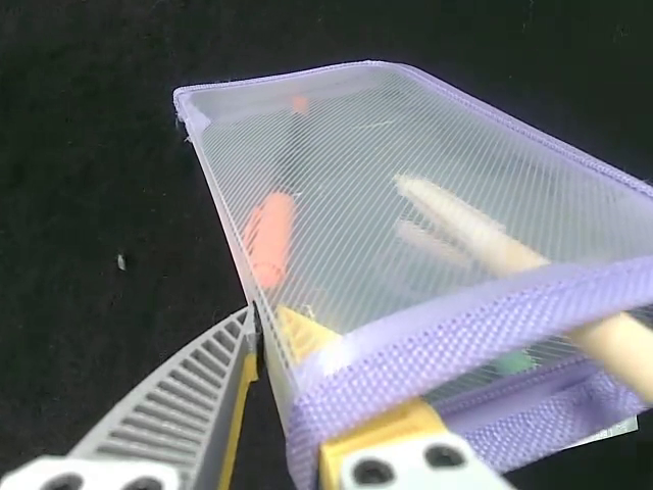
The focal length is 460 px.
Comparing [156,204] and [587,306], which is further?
[156,204]

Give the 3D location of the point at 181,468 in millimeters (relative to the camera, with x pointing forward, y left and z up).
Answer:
(79, 22, -39)

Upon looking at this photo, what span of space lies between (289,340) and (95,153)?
0.180 metres

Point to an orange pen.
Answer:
(267, 240)

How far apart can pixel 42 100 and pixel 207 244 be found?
0.361ft

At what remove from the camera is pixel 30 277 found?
231 millimetres

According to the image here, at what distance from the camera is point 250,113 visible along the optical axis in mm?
268

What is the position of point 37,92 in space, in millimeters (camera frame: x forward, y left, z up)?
(236, 141, 74)

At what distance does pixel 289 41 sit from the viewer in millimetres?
265

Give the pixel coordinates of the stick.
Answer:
(491, 249)

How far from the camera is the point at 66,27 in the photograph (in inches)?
9.50

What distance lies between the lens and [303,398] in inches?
3.38

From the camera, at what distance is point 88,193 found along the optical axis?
23.6 centimetres

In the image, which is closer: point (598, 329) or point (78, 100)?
point (598, 329)

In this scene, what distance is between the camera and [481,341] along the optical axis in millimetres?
91

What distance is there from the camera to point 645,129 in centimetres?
29.3

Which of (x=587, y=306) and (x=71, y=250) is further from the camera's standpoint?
(x=71, y=250)

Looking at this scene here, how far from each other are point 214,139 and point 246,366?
0.159 metres

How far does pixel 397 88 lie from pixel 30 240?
0.714ft
